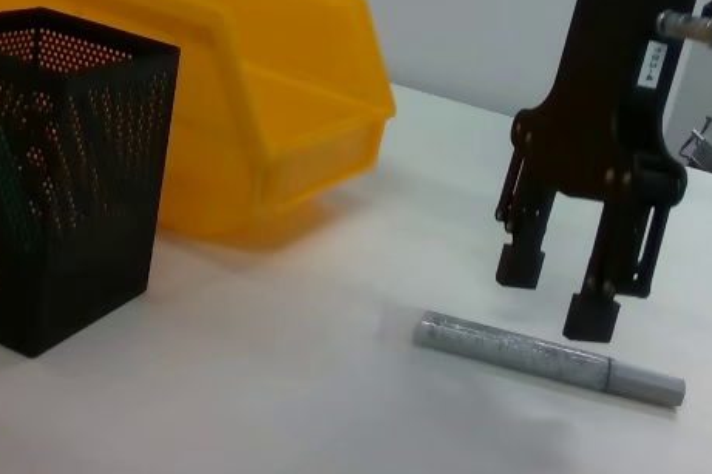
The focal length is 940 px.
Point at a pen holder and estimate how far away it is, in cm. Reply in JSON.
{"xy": [37, 121], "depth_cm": 32.5}
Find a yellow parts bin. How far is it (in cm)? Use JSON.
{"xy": [284, 108], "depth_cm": 56.0}
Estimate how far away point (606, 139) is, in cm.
35.0
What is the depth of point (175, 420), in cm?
32.8
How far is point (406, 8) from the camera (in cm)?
86.6
